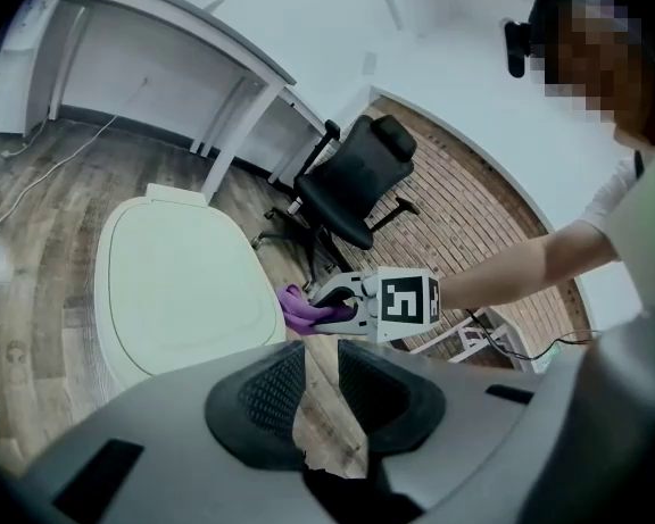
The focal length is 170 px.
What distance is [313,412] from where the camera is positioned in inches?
20.34

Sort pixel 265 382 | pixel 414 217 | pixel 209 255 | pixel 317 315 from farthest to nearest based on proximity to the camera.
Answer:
pixel 414 217
pixel 317 315
pixel 209 255
pixel 265 382

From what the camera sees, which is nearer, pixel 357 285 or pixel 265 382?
pixel 265 382

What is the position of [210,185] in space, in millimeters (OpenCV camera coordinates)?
(-557, -365, 685)

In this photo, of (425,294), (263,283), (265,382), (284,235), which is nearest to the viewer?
(265,382)

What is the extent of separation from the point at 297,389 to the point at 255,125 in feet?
5.49

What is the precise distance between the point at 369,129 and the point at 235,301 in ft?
4.15

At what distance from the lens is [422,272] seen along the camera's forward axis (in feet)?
0.57

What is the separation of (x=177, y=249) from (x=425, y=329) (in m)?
0.29

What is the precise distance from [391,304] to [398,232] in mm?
1192

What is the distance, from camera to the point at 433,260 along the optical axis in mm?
1128

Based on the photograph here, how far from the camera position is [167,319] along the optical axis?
116 millimetres

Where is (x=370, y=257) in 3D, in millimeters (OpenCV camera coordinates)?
(344, -36, 1372)

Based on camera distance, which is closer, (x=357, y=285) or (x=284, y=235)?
(x=357, y=285)

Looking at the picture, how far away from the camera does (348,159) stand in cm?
101.3

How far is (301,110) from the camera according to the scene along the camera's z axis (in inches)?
30.29

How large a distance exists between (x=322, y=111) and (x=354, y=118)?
1.167ft

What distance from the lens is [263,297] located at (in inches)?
8.61

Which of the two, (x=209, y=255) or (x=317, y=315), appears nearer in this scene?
(x=209, y=255)

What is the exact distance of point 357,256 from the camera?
56.15 inches

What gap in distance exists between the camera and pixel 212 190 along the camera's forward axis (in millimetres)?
704

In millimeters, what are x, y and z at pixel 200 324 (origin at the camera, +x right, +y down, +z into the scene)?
(-121, 61, 138)

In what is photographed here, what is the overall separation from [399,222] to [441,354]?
104.1 centimetres
